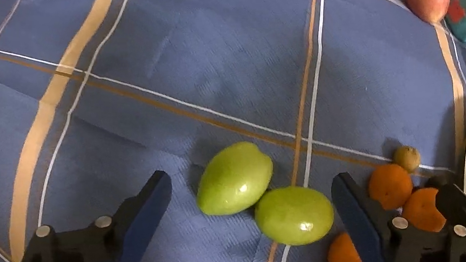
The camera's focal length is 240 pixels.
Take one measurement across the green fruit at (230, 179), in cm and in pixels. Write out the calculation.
Physical size ~ 3.8 cm
Edges: (209, 161), (256, 202)
Apparent size = sqrt((256 - 209)**2 + (202 - 161)**2) = 62 px
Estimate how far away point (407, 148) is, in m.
0.168
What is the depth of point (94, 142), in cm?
15.7
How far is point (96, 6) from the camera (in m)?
0.204
